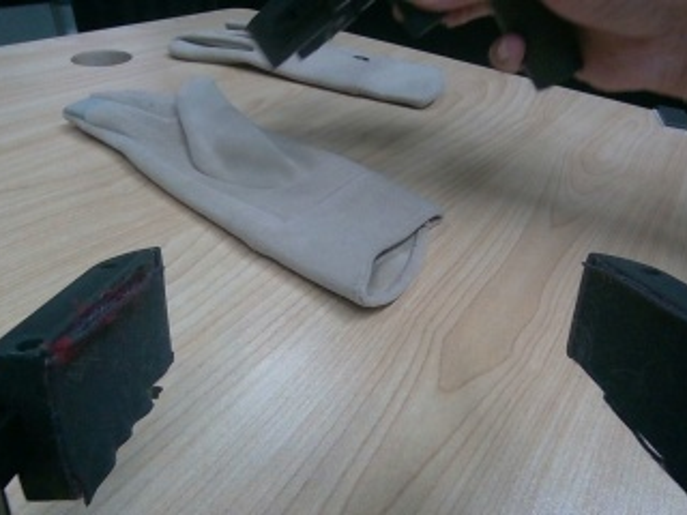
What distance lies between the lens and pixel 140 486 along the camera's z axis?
0.395 ft

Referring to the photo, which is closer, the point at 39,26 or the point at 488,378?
the point at 488,378

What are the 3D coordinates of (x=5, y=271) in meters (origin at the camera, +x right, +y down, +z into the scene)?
(-0.135, 0.006, 0.178)

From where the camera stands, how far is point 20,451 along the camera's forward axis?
61mm

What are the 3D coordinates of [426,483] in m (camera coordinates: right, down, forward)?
(0.023, 0.063, 0.129)

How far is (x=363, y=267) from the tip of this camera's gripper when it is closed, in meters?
0.086

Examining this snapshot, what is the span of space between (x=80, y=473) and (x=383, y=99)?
0.345m

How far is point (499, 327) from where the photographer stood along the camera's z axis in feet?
0.592

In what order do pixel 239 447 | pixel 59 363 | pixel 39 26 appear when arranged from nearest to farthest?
pixel 59 363
pixel 239 447
pixel 39 26

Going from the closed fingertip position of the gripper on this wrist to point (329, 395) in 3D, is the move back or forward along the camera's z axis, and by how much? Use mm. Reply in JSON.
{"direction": "forward", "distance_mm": 36}

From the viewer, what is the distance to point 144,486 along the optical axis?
120 mm

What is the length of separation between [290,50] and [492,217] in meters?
0.130

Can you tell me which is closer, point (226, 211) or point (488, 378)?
point (488, 378)

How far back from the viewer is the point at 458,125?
1.107ft

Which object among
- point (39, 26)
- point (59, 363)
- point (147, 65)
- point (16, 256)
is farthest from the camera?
point (39, 26)

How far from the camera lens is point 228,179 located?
0.248m

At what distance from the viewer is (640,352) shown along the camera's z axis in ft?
0.262

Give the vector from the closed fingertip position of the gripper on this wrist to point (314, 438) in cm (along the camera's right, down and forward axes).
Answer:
(-1.5, 4.7, 2.4)

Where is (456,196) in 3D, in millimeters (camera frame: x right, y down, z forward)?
(61, -33, 257)

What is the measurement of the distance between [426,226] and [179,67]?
28.0 centimetres

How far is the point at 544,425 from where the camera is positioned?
148 millimetres

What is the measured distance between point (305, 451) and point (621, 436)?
0.099 m

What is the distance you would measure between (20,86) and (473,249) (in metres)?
0.342

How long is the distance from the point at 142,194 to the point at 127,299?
17.3 cm

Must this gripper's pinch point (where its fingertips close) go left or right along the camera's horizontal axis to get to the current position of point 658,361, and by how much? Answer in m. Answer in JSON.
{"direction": "right", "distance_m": 0.044}

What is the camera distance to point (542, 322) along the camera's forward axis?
0.607 feet
